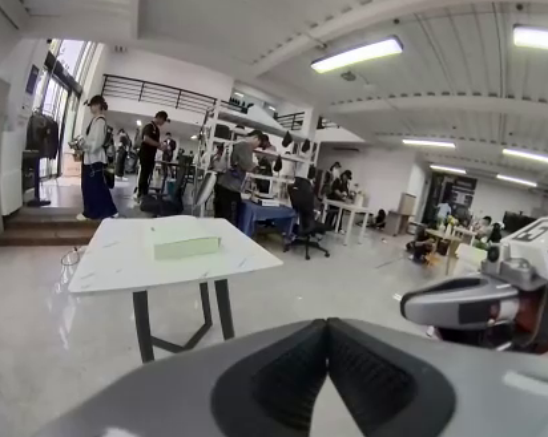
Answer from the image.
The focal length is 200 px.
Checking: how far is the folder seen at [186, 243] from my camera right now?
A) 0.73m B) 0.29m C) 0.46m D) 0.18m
A
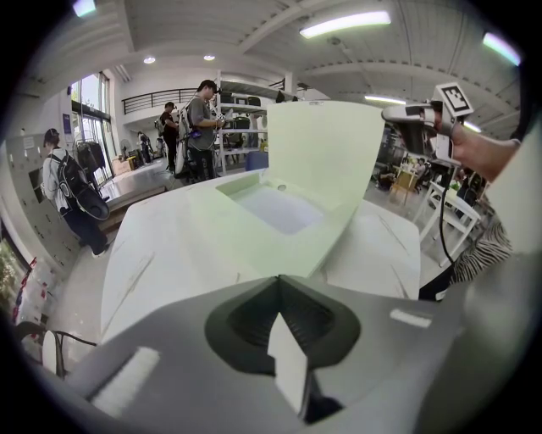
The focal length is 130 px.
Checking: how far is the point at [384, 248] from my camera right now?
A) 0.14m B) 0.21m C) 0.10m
B
